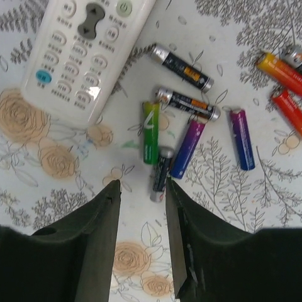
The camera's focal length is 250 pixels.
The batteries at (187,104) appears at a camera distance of 16cm.
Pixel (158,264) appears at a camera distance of 22cm.
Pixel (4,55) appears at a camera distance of 16cm.
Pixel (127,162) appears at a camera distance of 18cm.
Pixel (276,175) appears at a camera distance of 18cm.
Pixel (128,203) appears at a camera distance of 20cm.
